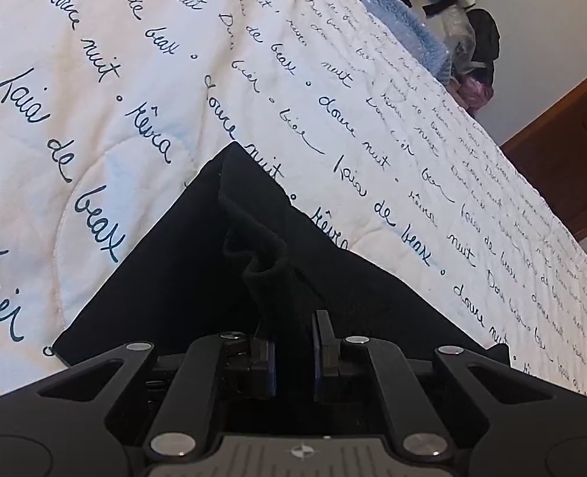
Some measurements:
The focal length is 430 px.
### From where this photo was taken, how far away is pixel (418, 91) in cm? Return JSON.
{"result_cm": 61.3}

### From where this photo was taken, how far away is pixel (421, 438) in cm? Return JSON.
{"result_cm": 6.2}

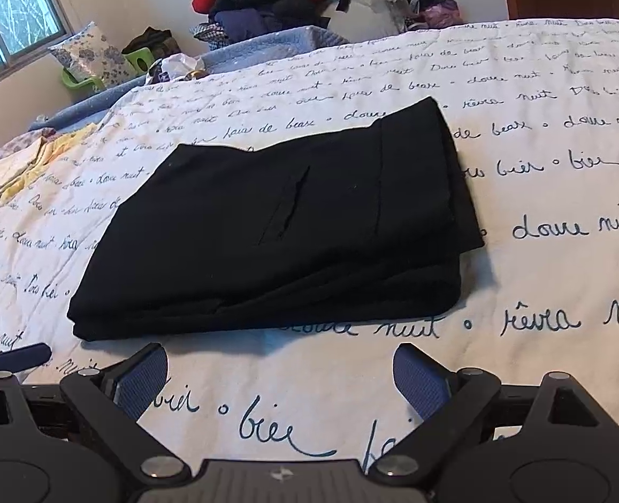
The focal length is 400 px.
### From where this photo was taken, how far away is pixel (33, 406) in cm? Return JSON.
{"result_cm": 7.0}

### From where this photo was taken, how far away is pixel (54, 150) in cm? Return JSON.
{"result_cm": 99.4}

